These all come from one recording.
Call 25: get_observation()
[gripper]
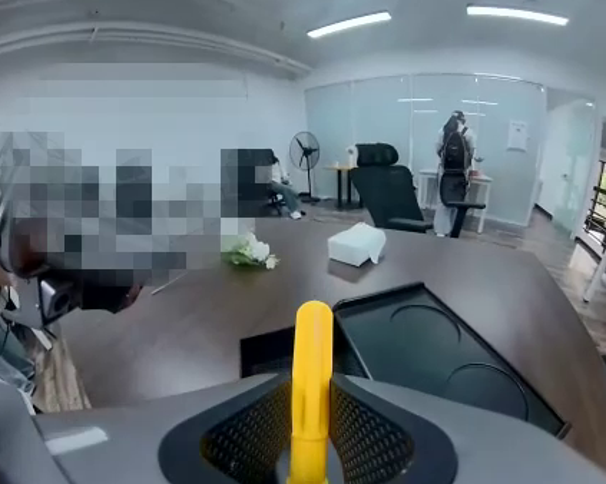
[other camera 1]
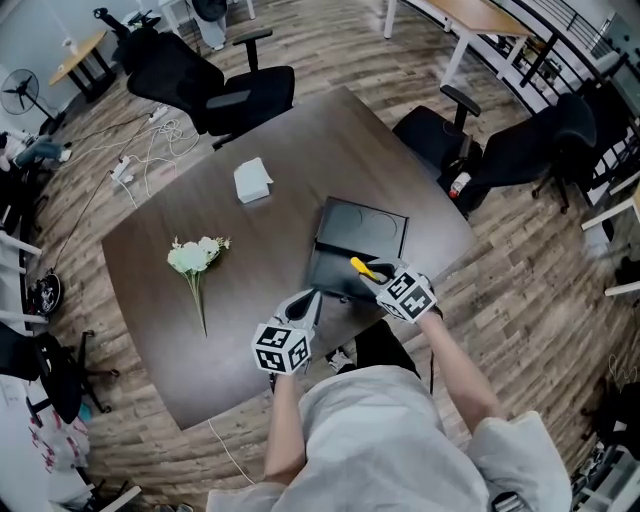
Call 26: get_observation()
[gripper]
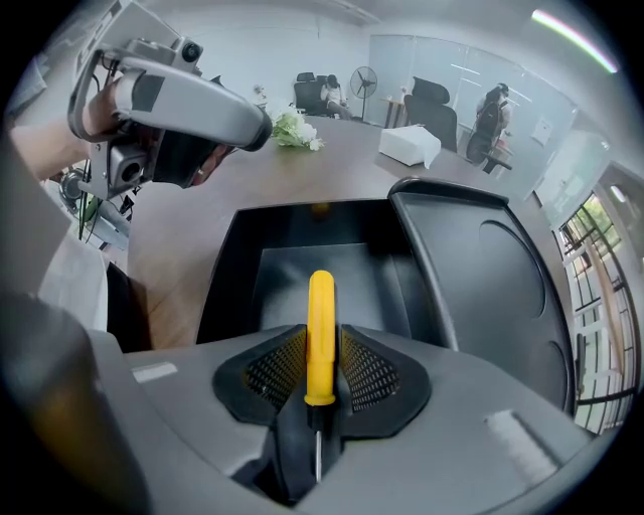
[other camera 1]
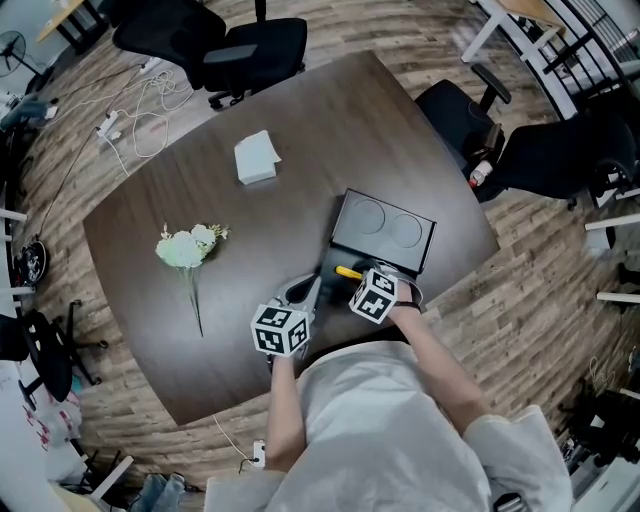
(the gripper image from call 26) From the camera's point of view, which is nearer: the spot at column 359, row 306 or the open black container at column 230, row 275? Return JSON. {"answer": "open black container at column 230, row 275"}
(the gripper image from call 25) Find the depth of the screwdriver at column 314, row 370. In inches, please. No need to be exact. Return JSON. {"answer_in": 4}
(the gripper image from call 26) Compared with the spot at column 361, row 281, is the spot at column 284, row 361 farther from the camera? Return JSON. {"answer": false}
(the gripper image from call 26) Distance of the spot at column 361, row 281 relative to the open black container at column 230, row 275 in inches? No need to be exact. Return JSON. {"answer_in": 4}
